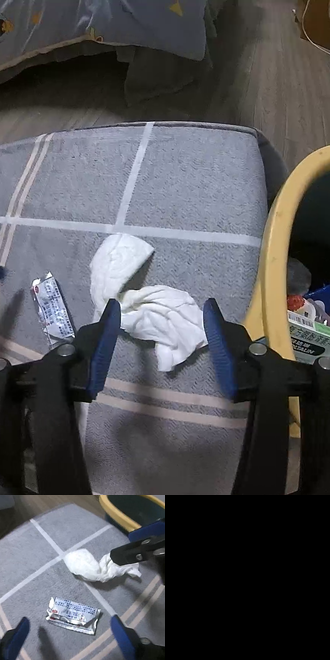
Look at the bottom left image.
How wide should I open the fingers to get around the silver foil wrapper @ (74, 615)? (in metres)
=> 0.032
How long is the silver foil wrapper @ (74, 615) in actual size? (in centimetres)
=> 6.0
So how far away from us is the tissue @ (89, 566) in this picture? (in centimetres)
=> 13.6
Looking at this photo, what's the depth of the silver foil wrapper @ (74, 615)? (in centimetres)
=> 12.5
